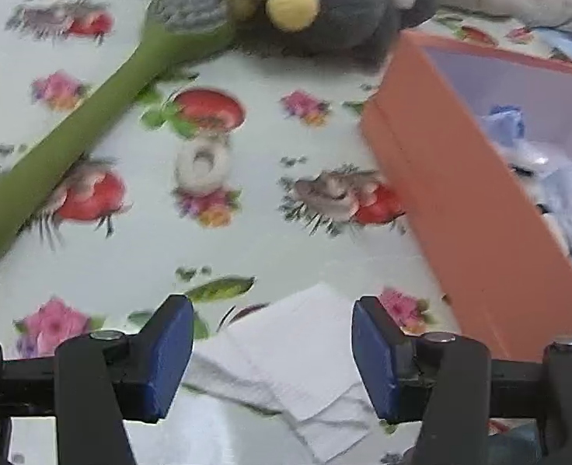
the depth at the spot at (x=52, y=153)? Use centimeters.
42.1cm
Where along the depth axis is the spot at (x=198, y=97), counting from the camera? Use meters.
0.564m
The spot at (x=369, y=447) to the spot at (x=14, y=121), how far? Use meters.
0.388m
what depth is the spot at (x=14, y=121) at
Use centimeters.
46.3cm
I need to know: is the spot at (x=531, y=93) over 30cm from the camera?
yes
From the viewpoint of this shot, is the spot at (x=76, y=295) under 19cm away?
no
